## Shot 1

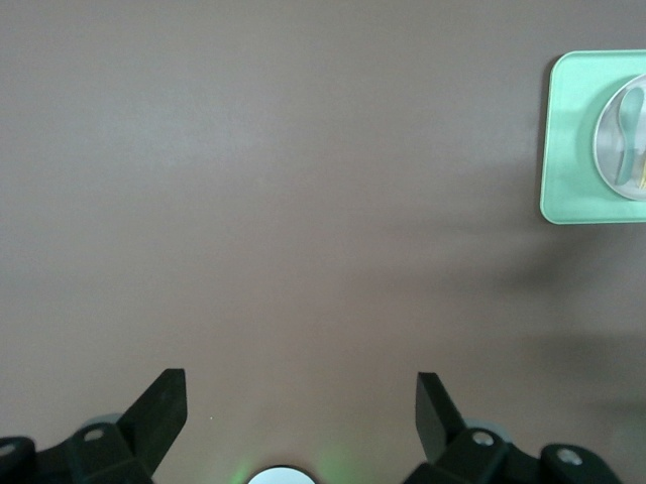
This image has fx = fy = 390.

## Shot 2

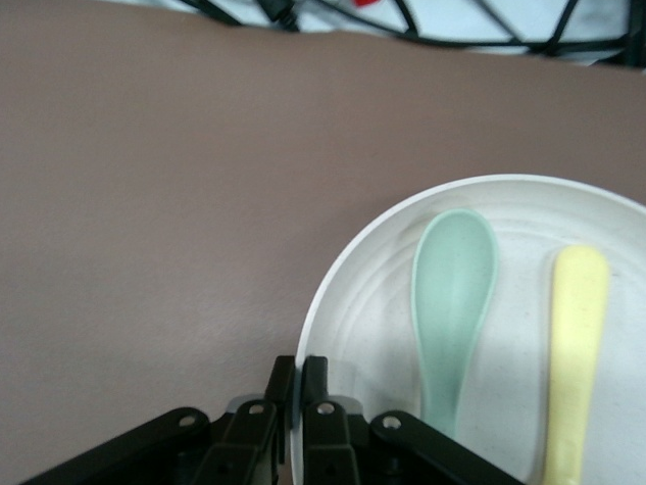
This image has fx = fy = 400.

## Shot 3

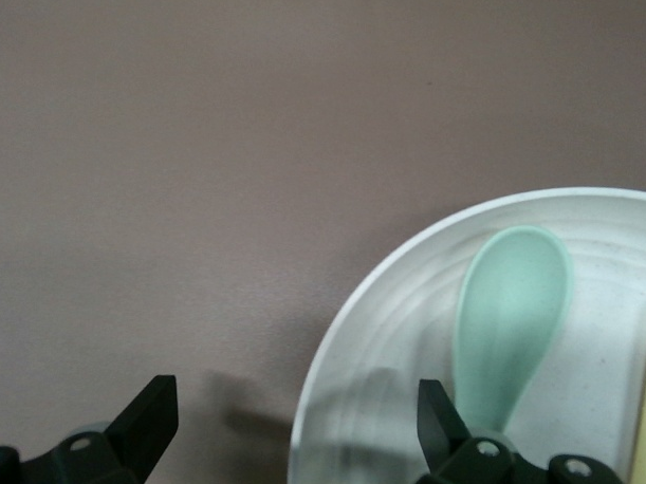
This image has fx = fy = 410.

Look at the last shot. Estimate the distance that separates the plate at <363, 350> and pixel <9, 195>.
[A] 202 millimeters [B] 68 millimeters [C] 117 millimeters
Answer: A
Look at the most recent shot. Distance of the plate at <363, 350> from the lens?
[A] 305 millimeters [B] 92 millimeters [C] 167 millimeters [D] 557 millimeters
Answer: C
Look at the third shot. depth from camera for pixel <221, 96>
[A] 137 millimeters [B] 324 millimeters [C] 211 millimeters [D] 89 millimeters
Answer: C
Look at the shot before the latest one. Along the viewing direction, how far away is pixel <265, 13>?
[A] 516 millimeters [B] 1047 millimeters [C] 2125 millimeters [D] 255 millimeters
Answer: D
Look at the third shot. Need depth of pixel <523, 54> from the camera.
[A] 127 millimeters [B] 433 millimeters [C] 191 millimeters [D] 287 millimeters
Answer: C
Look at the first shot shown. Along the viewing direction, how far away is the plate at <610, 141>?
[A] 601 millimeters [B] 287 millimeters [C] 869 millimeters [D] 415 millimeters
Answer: A
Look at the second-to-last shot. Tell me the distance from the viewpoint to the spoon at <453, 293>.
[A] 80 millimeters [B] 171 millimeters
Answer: B
